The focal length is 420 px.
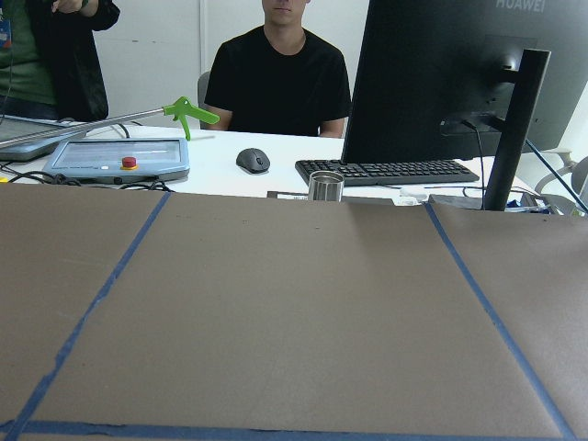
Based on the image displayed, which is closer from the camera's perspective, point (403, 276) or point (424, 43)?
point (403, 276)

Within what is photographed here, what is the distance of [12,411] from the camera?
0.30m

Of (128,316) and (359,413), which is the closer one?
(359,413)

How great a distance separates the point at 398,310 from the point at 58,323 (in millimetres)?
324

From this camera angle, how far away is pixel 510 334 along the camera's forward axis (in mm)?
415

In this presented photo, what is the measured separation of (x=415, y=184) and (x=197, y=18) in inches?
70.00

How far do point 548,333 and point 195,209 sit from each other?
0.45 m

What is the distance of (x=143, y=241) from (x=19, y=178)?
53.1 centimetres

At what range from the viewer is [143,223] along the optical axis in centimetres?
55.8

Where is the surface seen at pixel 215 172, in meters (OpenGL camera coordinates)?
(-0.188, 0.111, -1.004)

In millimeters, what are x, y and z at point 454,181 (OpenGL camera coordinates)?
(389, 92, -1038)

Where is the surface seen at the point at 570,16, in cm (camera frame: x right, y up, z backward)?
(46.8, 34.4, -71.8)

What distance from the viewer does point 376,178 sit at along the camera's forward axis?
989mm

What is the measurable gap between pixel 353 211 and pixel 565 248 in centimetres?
29.3

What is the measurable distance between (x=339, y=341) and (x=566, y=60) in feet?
2.31

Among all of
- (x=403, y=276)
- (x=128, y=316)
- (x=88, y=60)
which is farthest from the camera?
(x=88, y=60)

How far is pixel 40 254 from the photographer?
18.81 inches

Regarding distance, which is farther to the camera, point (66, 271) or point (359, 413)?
point (66, 271)

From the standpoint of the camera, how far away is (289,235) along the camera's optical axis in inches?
21.96

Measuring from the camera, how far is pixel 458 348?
39.2 cm

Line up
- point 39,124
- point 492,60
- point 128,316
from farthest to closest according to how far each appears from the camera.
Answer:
1. point 39,124
2. point 492,60
3. point 128,316

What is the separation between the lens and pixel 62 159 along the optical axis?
931mm

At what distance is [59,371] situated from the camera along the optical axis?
1.106ft
